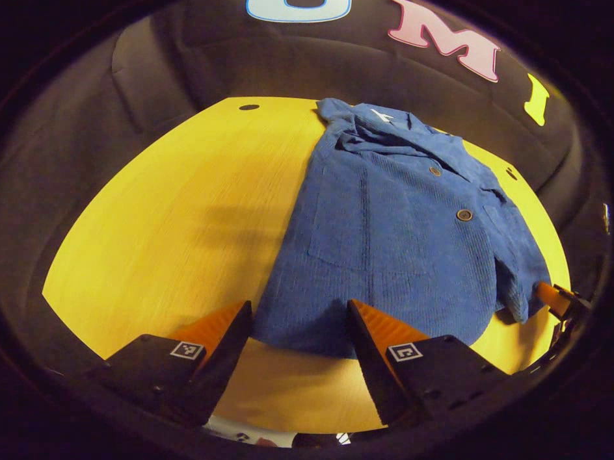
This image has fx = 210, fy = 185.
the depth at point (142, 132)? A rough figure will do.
Depth: 50 cm.
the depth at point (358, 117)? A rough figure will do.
Depth: 33 cm.
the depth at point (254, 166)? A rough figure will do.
Depth: 28 cm.
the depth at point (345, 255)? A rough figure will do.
Depth: 19 cm.
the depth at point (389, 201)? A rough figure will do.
Depth: 24 cm.
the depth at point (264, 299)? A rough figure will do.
Depth: 16 cm.
